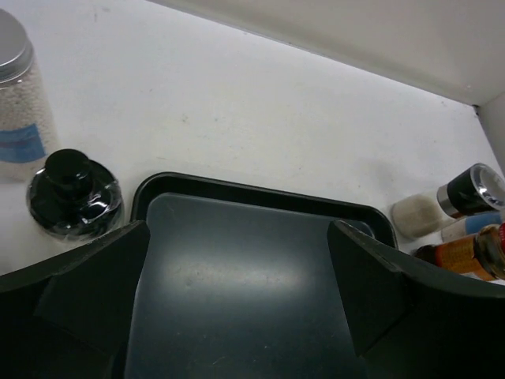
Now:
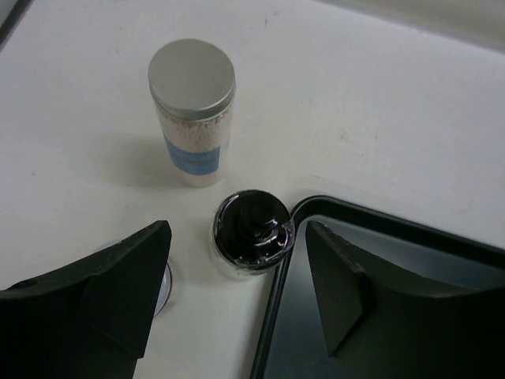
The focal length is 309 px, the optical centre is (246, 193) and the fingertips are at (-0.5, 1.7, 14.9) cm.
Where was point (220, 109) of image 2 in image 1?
[13, 71]
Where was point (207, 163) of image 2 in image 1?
[26, 145]
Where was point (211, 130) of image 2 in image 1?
[11, 99]
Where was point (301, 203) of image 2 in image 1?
[146, 180]
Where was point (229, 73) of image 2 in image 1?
[13, 33]
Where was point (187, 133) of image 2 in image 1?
out of view
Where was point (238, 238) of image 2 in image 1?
[55, 204]
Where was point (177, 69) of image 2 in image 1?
out of view
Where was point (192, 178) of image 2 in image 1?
[17, 168]
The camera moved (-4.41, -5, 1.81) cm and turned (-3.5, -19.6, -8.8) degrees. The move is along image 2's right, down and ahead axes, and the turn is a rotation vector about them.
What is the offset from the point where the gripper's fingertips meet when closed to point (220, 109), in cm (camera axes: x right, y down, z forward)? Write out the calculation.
Match in image 1: (13, 71)
Lens distortion: small
Corrected for the turn = (13, 71) rotated by (3.5, 19.6, 8.8) degrees = (164, 47)
Parallax in y = 47 - 109 = -62 px
Pixels from centre = 47 - 193 = -146 px
Depth = (focal length * move down - pixels from centre * move ahead) / parallax = (309 * (-5) - (-146) * 1.81) / (-62) = (-1545 - (-264.26)) / (-62) = -1280.74 / (-62) = 20.7 cm
Right of the camera = (x - centre x) * depth / focal length = (220 - 246) * 20.7 / 309 = -1.7 cm
Down from the camera = (y - centre y) * depth / focal length = (109 - 193) * 20.7 / 309 = -5.6 cm
Offset = (right, down, depth) - fingertips = (-1.7, -5.6, 20.7) - (-0.5, 1.7, 14.9) = (-1.2, -7.3, 5.8) cm
Would the fingertips close on that exact spot? no
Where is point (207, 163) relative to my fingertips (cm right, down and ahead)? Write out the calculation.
Match in image 1: (26, 145)
Lens distortion: small
Corrected for the turn = (26, 145) rotated by (3.5, 19.6, 8.8) degrees = (166, 113)
Parallax in y = 113 - 163 = -50 px
Pixels from centre = 113 - 193 = -80 px
Depth = (focal length * move down - pixels from centre * move ahead) / parallax = (309 * (-5) - (-80) * 1.81) / (-50) = (-1545 - (-144.8)) / (-50) = -1400.2 / (-50) = 28.0 cm
Right of the camera = (x - centre x) * depth / focal length = (207 - 246) * 28.0 / 309 = -3.5 cm
Down from the camera = (y - centre y) * depth / focal length = (163 - 193) * 28.0 / 309 = -2.7 cm
Offset = (right, down, depth) - fingertips = (-3.5, -2.7, 28.0) - (-0.5, 1.7, 14.9) = (-3.0, -4.4, 13.1) cm
Would the fingertips close on that exact spot? no
